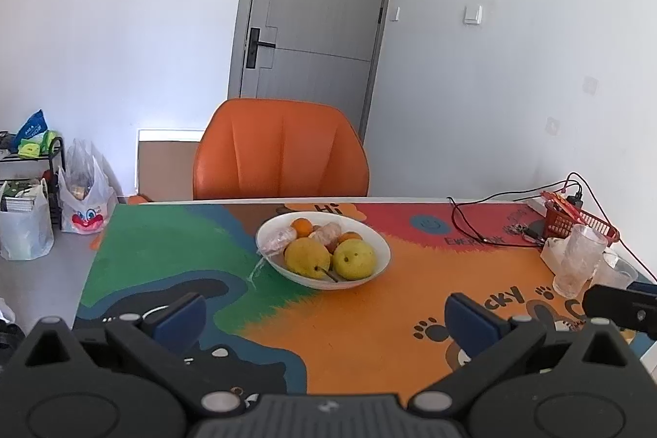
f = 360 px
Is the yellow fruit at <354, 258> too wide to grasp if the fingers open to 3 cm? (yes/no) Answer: yes
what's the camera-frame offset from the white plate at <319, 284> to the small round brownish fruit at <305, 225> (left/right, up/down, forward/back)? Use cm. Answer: left: 2.4 cm / up: 7.2 cm / forward: 11.6 cm
